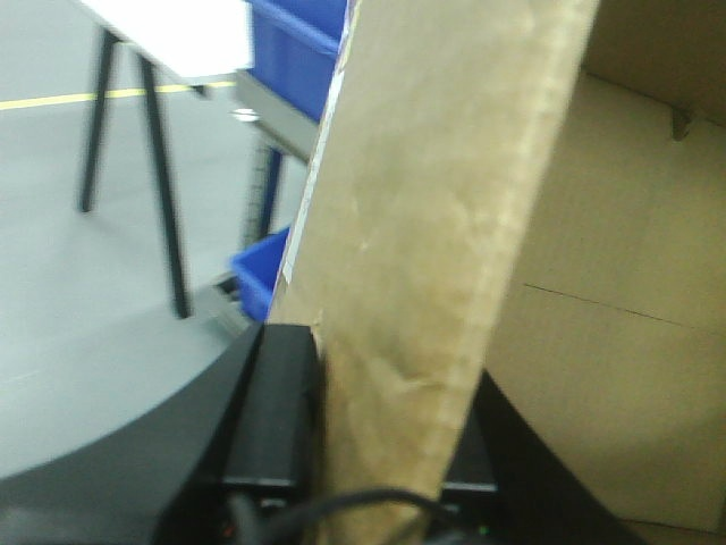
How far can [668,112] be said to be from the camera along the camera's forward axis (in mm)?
344

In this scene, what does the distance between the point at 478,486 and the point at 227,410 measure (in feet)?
0.12

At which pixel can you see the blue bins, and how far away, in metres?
(297,28), 0.858 metres

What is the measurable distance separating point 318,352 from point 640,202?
1.006ft

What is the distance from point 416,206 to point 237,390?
0.04 m

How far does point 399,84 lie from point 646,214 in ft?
0.98

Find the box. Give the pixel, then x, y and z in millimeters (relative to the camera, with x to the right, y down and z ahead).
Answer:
(441,227), at (12, -3, 72)

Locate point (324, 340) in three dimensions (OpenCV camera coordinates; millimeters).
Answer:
(-5, 18, 110)

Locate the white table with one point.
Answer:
(183,34)

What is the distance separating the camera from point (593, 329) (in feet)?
1.15

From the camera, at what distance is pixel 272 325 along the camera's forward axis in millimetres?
118

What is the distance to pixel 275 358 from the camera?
102mm

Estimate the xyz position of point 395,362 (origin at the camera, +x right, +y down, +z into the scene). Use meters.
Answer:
(0.006, 0.015, 0.075)

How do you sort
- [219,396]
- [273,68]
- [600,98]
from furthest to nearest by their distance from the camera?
[273,68]
[600,98]
[219,396]

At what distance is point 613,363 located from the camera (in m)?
0.35

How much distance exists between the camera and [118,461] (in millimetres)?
65

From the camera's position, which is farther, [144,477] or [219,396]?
[219,396]

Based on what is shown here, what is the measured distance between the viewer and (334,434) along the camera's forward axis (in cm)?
9.0

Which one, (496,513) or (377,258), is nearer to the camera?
(496,513)

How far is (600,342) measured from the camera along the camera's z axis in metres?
0.35
